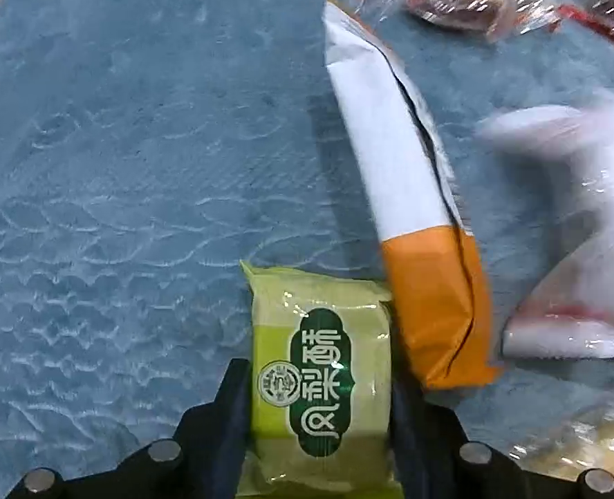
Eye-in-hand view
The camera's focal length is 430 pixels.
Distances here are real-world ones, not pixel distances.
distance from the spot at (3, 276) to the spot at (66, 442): 67 millimetres.
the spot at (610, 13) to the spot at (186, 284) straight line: 293 millimetres.
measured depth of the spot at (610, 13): 191 millimetres.
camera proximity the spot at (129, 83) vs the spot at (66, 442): The spot at (66, 442).
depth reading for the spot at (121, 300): 134 millimetres.
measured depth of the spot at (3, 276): 133 millimetres.
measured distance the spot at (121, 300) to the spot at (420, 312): 97 millimetres.
